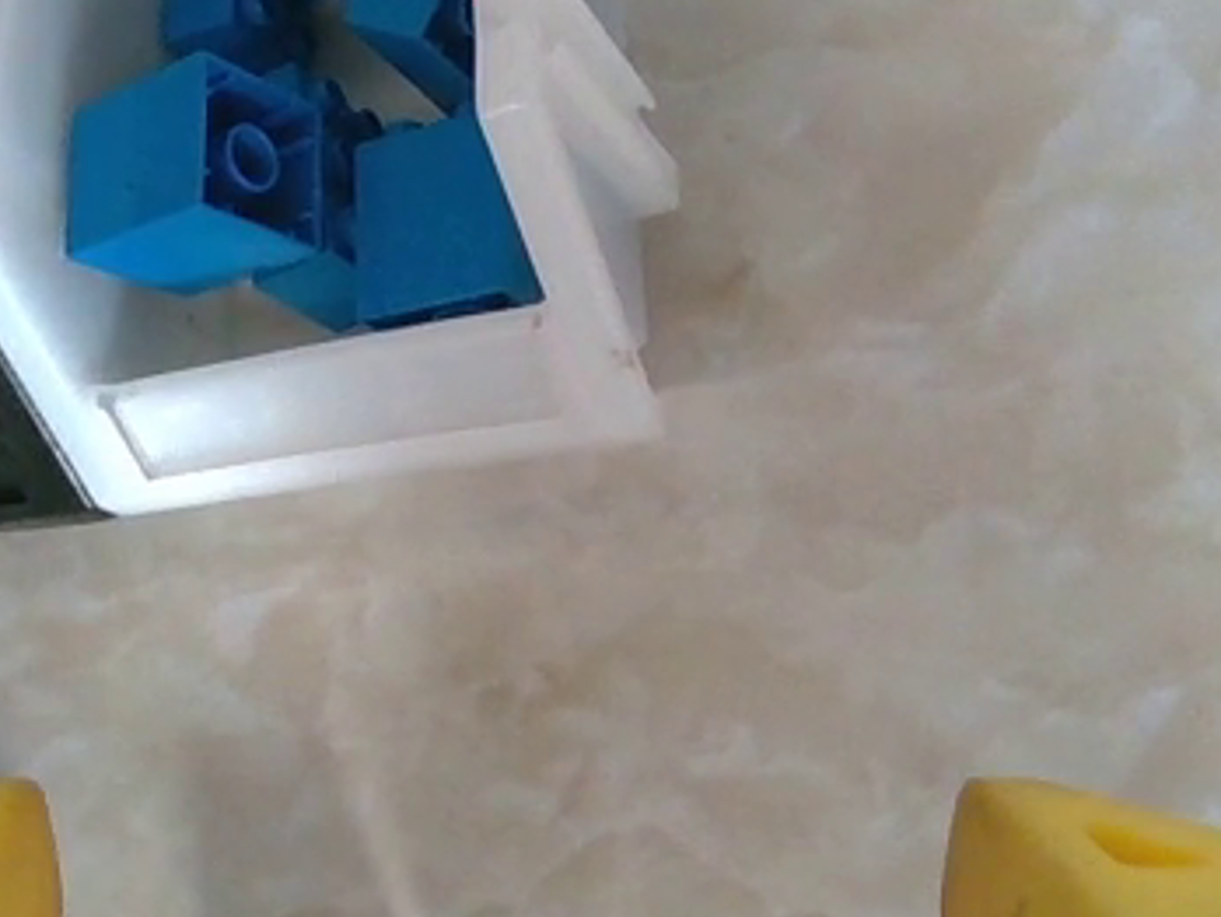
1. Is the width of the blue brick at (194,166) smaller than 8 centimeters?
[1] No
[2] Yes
[2] Yes
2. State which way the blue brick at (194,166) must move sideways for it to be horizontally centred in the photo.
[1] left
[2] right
[2] right
